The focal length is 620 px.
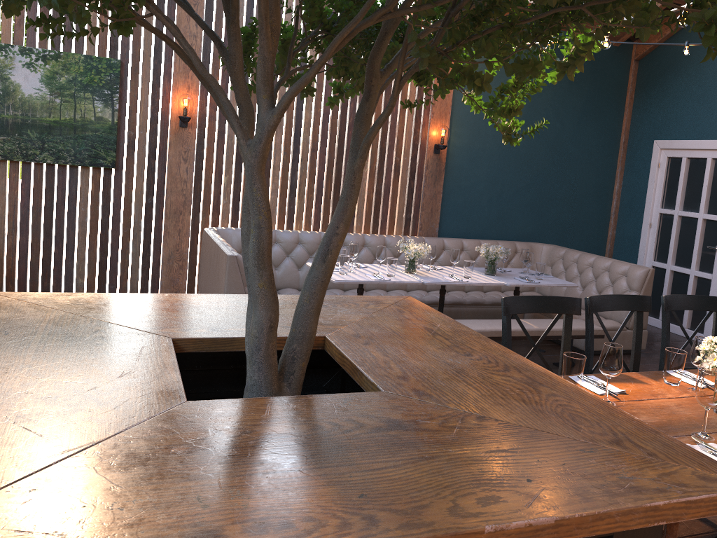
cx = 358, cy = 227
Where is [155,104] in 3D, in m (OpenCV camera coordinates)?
(-1.92, -1.16, 5.85)

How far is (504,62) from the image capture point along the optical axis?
5.32 ft

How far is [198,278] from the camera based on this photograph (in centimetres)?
620

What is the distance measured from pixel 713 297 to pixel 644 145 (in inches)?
175

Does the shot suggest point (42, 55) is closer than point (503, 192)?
Yes

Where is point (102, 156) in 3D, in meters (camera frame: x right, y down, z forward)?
(-2.35, -0.65, 5.68)

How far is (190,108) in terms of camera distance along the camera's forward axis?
5.81 m

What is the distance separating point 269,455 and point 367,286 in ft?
17.2

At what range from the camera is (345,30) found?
1.44m

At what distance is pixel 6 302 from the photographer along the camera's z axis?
2.20m

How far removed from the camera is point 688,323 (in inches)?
275

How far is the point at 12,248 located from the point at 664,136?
7.08 metres

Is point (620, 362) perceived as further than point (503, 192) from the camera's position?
No

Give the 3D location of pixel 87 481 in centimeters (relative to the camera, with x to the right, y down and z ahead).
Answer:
(-48, 45, 110)

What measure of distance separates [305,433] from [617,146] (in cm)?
750

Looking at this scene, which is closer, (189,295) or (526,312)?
(189,295)

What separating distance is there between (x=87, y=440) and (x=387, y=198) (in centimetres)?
568

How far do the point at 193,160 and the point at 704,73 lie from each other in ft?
18.4

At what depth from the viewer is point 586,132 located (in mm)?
7692

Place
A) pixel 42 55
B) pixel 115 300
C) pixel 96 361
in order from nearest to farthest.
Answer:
pixel 96 361
pixel 115 300
pixel 42 55

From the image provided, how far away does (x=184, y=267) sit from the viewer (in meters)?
6.13

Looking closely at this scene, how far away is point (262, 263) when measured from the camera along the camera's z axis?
1682 millimetres

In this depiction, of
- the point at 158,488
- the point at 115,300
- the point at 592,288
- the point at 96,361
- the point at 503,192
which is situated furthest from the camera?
the point at 503,192
